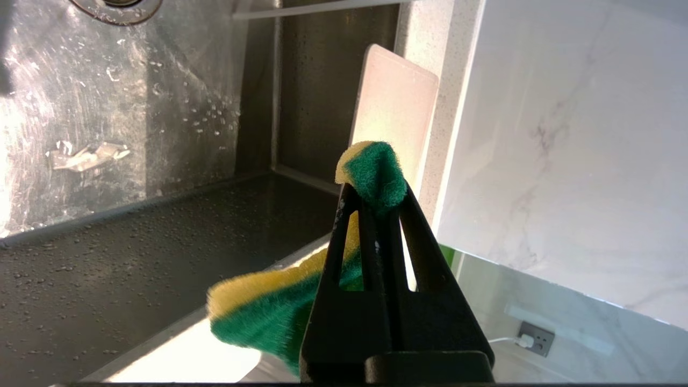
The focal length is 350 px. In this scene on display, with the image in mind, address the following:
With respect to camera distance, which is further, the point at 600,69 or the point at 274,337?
the point at 600,69

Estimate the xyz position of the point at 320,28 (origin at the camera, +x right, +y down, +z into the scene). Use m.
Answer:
(-0.037, -0.248, 0.514)

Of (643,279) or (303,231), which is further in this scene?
(643,279)

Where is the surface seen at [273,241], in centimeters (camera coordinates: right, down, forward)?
(-8.3, 5.0, 41.2)

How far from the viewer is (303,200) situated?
525mm

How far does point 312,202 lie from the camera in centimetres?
52.2

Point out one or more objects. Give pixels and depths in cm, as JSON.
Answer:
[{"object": "sponge", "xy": [296, 288], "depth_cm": 12.7}]

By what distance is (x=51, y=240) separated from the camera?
1.147 ft

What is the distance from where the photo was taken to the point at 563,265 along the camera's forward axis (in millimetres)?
595

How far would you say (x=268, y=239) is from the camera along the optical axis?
412 mm

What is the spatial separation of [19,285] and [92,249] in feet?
0.211

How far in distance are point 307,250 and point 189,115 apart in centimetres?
24.7

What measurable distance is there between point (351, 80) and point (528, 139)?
0.305 metres

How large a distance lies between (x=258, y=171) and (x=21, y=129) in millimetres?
300

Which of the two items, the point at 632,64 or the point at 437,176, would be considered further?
the point at 437,176

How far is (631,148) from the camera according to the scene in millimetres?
507

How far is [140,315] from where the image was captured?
0.927ft

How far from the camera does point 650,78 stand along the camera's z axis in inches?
18.73
